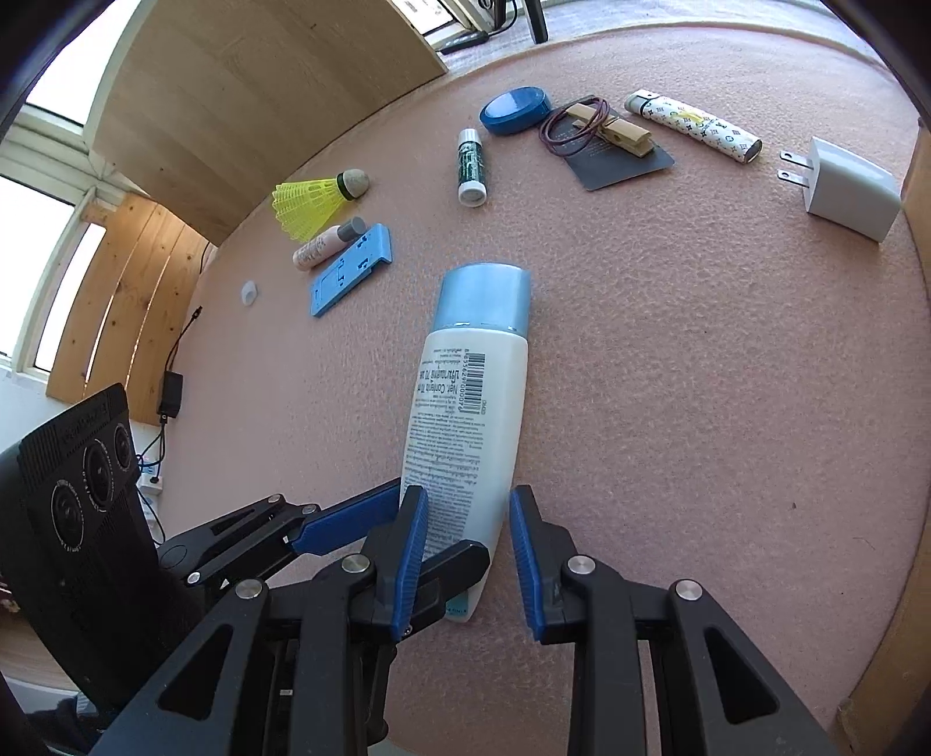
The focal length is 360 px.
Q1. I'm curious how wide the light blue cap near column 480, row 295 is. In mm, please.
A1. It's about 37 mm across.

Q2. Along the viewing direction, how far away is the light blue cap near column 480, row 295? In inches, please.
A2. Around 5.3 in.

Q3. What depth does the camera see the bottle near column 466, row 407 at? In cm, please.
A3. It's about 12.8 cm away.

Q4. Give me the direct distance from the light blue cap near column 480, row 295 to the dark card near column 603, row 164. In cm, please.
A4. Just about 10.6 cm.

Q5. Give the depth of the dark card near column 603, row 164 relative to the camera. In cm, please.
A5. The dark card near column 603, row 164 sits about 14.7 cm away.

